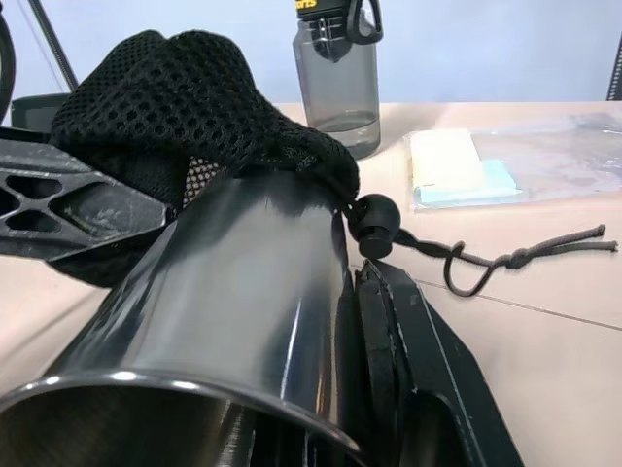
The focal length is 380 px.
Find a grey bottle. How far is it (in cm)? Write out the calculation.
Position in the image: (334, 79)
Opposite edges: (299, 79), (377, 79)
Size in the image = 377 - 299 = 78 px
True size ~ 8.2 cm
Distance = focal length * true size / size in the image = 380 * 8.2 / 78 = 39.9 cm
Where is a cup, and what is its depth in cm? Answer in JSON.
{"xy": [224, 321], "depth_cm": 5.3}
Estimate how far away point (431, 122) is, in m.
0.48
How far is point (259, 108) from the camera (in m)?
0.10
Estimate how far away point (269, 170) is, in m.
0.09
